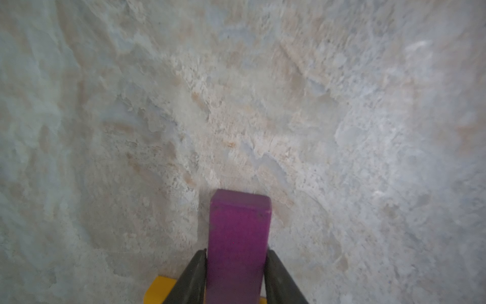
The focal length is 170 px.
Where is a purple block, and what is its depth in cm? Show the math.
Position in the image: (240, 212)
Edges: (208, 246), (267, 249)
Span in pixels = √((267 - 208)² + (249 - 246)²) = 59 px
True span ≈ 2.8 cm
Depth = focal length × true span / span in pixels = 170 × 2.8 / 59 = 8.1 cm
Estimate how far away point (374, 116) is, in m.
0.075
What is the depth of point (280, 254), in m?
0.094
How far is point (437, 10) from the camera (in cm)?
6.5
